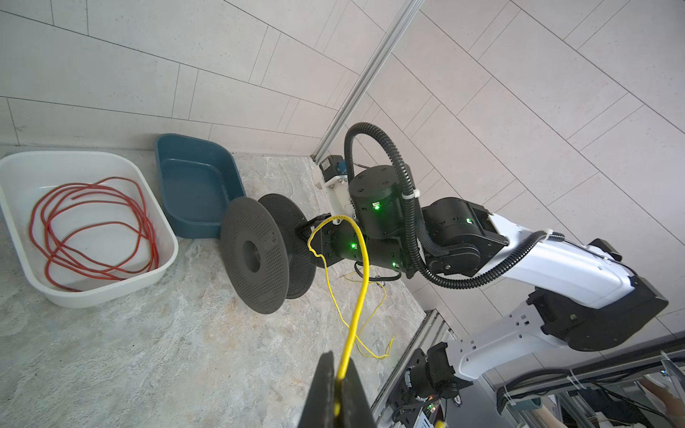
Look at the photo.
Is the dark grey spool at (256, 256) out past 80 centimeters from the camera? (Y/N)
N
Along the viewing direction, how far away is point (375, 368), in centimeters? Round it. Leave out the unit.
56
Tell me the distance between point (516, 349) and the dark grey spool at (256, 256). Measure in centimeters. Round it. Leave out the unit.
47
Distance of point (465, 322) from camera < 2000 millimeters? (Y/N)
Y
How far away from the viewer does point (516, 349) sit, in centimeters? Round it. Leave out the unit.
40
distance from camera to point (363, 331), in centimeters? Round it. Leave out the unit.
60
